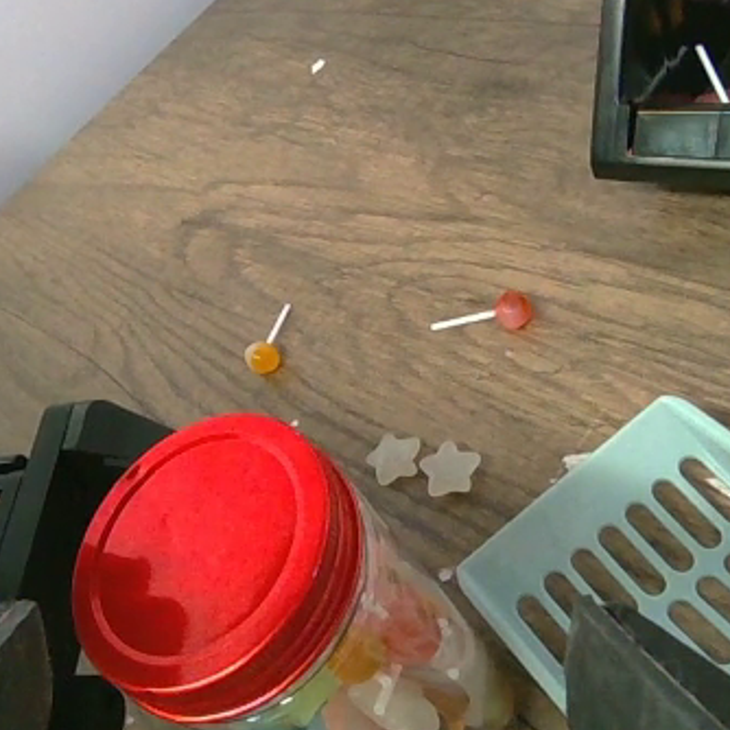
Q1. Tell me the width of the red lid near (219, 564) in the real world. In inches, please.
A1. ~2.4 in

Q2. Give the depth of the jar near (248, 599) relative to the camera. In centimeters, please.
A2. ~16.1 cm

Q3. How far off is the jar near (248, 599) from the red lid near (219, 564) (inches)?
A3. ~0.5 in

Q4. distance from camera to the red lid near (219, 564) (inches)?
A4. ~6.7 in

